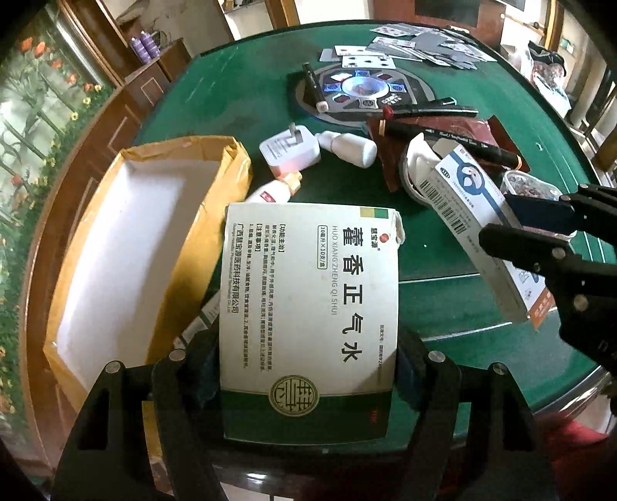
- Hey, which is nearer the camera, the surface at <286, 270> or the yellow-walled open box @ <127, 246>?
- the surface at <286, 270>
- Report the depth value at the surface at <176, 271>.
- 14.7 cm
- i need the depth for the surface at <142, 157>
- 24.8 cm
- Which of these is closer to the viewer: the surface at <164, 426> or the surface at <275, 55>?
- the surface at <164, 426>
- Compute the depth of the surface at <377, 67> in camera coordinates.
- 27.5 cm
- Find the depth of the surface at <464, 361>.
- 13.5 cm
